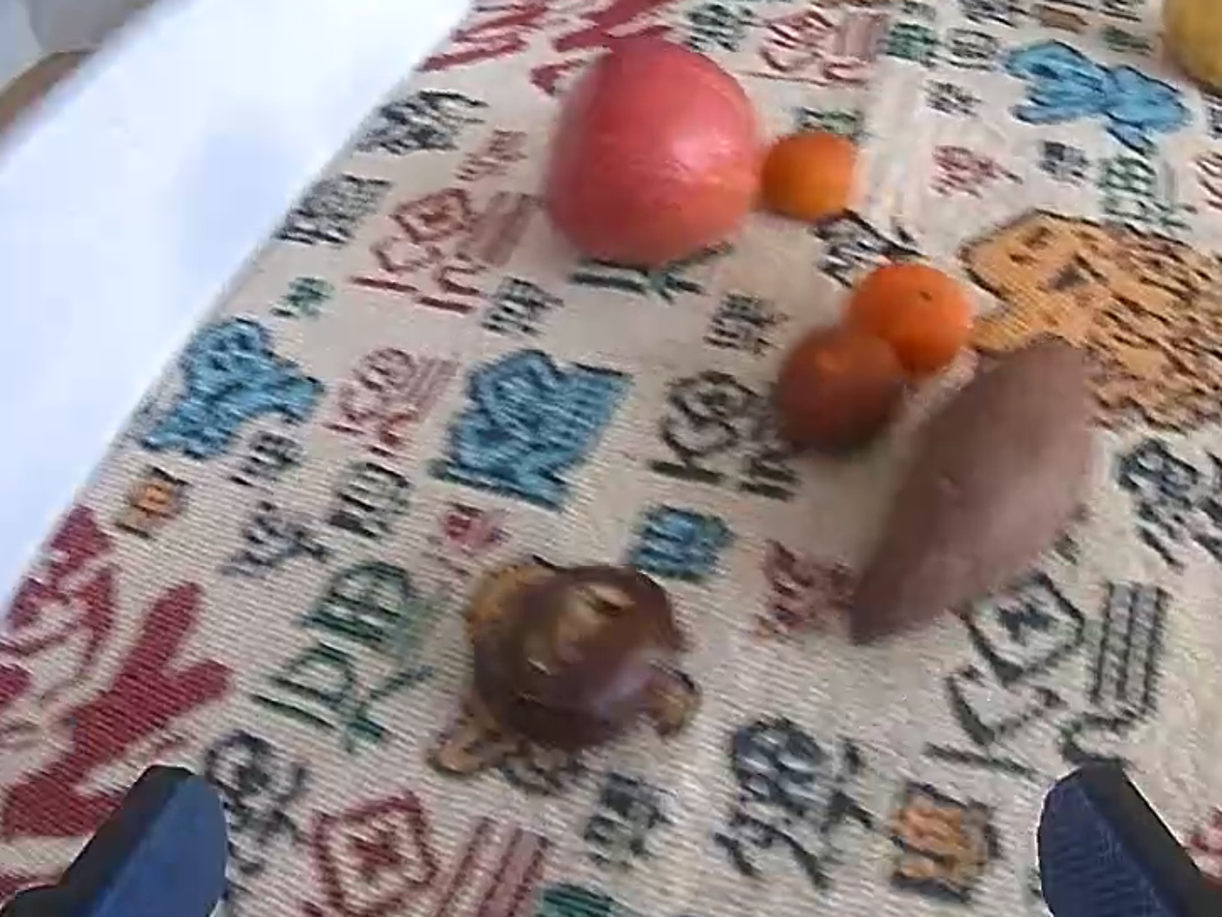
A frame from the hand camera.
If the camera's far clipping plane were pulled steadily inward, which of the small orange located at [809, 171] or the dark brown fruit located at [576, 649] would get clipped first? the small orange
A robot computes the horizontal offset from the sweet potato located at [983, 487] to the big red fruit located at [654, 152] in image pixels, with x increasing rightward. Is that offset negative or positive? negative
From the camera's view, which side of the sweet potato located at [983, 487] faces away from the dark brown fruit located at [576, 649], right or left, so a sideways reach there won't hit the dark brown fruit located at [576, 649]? right
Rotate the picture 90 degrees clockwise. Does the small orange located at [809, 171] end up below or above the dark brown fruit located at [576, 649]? below
